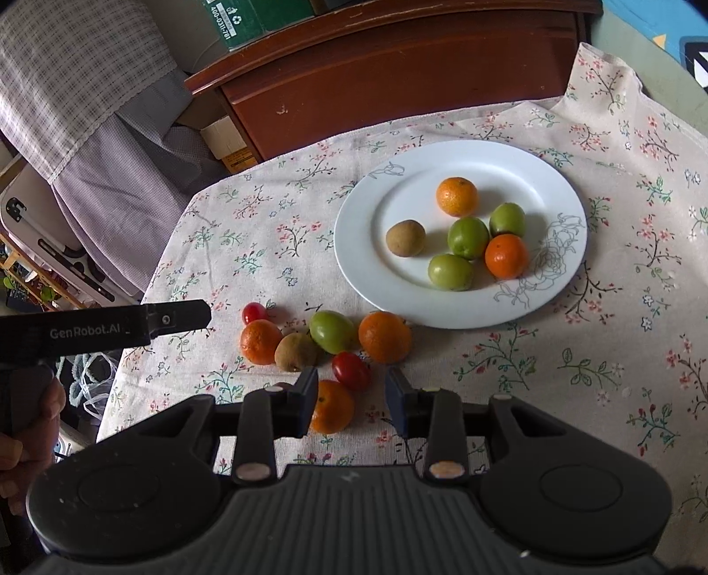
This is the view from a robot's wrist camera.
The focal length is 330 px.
From the image, the width of the green fruit seen at [332, 331] is estimated at 25 mm.
From the image, the width of the brown fruit seen at [295, 351] is estimated at 29 mm.
Checking the white plate against the green fruit seen at [332, 331], the farther from the camera turns out to be the white plate.
Physically, the green fruit seen at [332, 331] is about 37 mm in length.
Going straight from the tomato seen at [351, 370] to the brown fruit seen at [295, 351] covers 42 mm.
